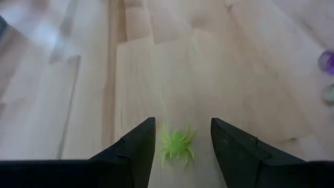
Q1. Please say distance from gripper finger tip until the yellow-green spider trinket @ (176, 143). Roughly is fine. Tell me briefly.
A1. approx 16 millimetres

